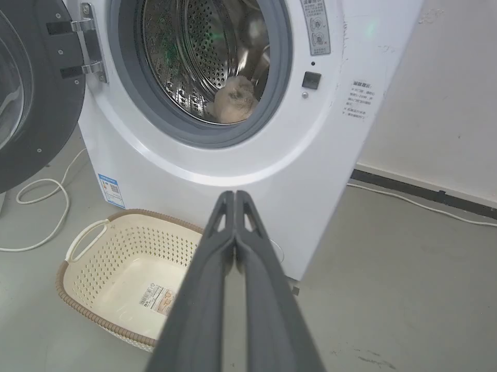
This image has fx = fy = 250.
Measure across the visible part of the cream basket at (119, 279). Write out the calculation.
True span ≈ 25.2 cm
Edge pixels: (99, 325), (149, 211)
Span in the image = √((149 − 99)² + (325 − 211)²) = 124 px
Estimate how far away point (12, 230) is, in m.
0.719
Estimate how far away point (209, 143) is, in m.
0.507
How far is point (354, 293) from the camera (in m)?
0.629
